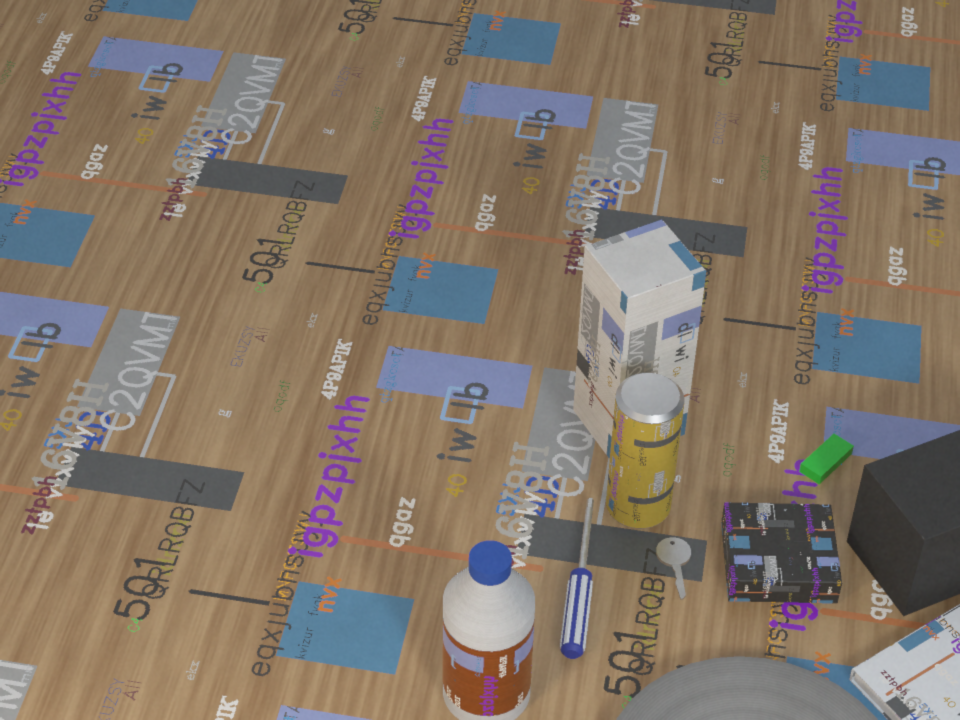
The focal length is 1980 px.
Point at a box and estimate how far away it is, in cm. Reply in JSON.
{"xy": [780, 553], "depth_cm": 154.5}
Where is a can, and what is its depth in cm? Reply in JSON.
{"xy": [644, 450], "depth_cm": 152.2}
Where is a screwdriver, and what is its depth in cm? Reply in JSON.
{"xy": [578, 598], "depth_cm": 152.3}
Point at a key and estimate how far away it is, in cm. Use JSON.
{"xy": [674, 559], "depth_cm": 157.0}
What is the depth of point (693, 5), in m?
2.095
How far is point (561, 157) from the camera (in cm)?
191.8
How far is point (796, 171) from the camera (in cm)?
190.8
